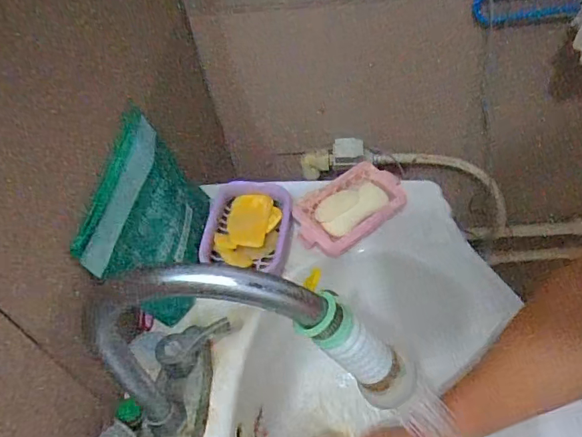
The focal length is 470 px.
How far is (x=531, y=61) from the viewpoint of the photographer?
0.679 metres

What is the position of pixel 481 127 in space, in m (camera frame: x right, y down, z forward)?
(0.326, -0.156, 0.771)

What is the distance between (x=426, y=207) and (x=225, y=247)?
9.48 inches

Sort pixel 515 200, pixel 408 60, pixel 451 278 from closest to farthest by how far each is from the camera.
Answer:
1. pixel 451 278
2. pixel 408 60
3. pixel 515 200

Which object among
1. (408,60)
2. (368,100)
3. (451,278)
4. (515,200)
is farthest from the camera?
(515,200)

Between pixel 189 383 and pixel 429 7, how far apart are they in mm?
551

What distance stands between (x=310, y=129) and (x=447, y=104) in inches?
9.04

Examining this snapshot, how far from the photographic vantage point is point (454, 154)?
80.8 cm

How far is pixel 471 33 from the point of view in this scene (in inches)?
25.33

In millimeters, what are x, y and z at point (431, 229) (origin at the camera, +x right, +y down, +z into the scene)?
(169, 13, 551)

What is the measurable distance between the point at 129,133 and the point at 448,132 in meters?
0.527

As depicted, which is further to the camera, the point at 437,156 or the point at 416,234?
the point at 437,156

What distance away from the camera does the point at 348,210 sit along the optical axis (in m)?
0.562

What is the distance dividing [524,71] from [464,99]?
3.90 inches

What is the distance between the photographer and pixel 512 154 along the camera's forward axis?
0.794m

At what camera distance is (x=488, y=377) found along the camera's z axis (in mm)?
398

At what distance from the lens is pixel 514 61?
68.1 cm

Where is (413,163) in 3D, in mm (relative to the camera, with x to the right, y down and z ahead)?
(220, -99, 823)

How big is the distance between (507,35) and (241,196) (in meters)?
0.446

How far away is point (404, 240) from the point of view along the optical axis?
1.828 ft

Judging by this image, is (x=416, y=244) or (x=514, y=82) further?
(x=514, y=82)

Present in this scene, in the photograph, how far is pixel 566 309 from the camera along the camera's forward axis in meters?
0.359
